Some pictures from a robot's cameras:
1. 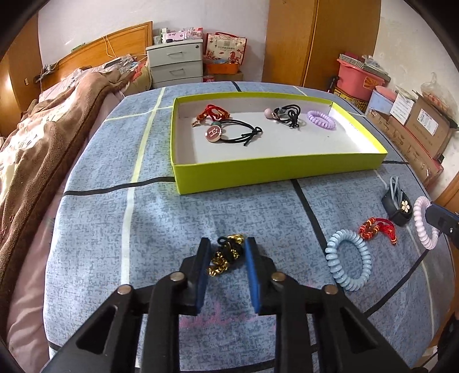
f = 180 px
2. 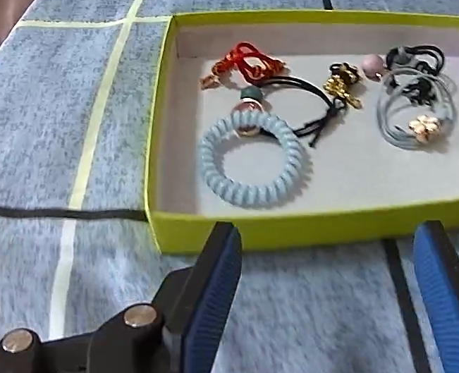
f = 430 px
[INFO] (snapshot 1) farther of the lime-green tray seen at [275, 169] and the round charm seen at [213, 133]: The round charm
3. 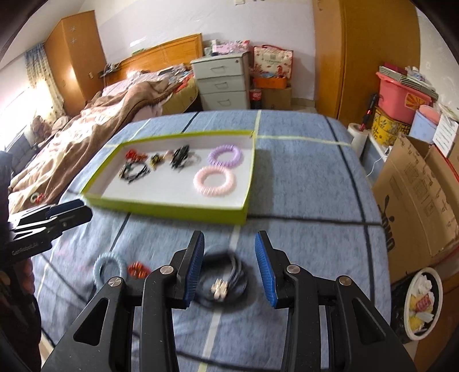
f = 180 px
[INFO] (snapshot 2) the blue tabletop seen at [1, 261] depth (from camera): 8 inches
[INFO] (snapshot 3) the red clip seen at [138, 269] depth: 6 inches
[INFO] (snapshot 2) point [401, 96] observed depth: 10 inches
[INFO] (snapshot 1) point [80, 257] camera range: 4 inches
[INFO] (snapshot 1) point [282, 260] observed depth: 5 inches
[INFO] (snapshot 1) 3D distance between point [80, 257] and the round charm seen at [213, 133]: 7 inches
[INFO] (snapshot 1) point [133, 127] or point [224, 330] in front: Point [224, 330]
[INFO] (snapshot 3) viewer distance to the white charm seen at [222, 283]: 6 inches
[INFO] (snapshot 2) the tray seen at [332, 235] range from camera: 7 inches
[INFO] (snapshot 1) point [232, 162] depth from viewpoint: 5 inches
